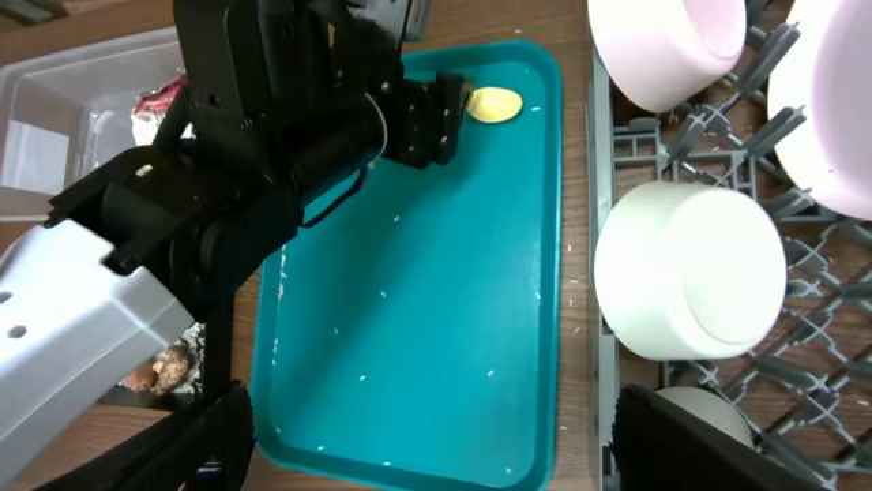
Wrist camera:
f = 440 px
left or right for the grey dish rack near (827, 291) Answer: right
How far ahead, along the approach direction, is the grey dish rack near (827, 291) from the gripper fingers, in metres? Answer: 0.203 m
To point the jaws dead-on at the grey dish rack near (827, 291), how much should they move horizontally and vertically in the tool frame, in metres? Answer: right: 0.283 m, down: 0.091 m
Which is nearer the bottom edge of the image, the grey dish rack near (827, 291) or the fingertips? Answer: the fingertips
